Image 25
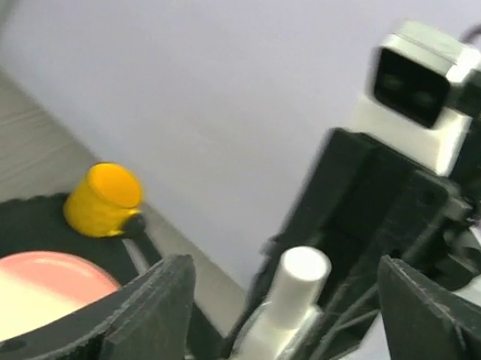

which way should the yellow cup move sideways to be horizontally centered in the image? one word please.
right
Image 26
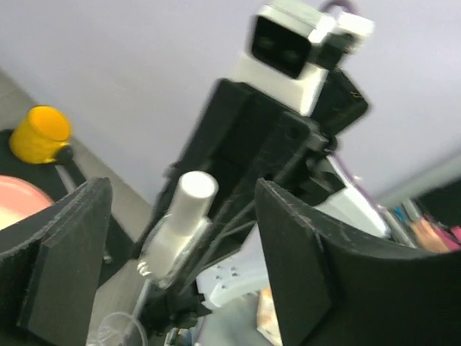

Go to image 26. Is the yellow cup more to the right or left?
left
